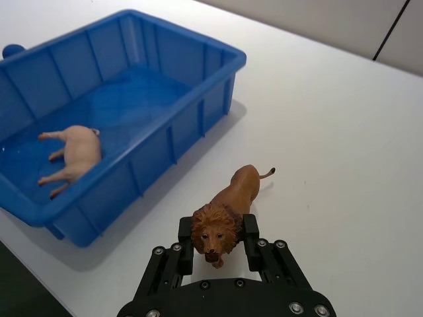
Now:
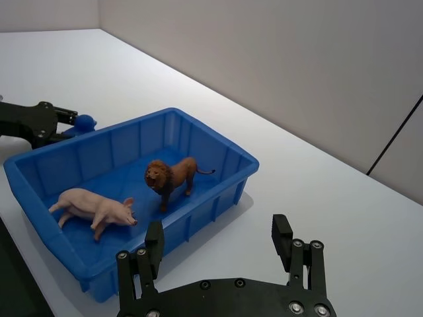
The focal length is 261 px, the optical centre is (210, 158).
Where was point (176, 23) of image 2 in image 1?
out of view
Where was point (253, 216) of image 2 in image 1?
[249, 124]
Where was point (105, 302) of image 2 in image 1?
[89, 247]
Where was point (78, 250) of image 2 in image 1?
[46, 197]
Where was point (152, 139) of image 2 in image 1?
[111, 55]
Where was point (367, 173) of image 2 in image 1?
[374, 58]
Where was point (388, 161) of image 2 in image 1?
[399, 36]
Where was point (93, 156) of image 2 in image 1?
[38, 85]
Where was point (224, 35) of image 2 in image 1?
out of view
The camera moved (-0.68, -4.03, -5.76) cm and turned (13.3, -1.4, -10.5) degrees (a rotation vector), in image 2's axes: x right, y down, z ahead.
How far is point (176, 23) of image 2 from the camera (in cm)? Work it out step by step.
Match in image 1: out of view, so can't triangulate
Depth ~ 68.2 cm
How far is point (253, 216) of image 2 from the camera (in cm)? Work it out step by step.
Match in image 1: (249, 124)
Lens distortion: small
Without the rotation = (249, 124) rotated by (-13.3, 1.4, 10.5) degrees = (256, 193)
Disparity in y = 193 - 216 = -23 px
Pixels from centre = 193 - 158 = 35 px
Depth = (focal length * move down - pixels from centre * move ahead) / disparity = (261 * (-4.03) - 35 * (-5.76)) / (-23) = (-1051.83 - (-201.6)) / (-23) = -850.23 / (-23) = 37.0 cm
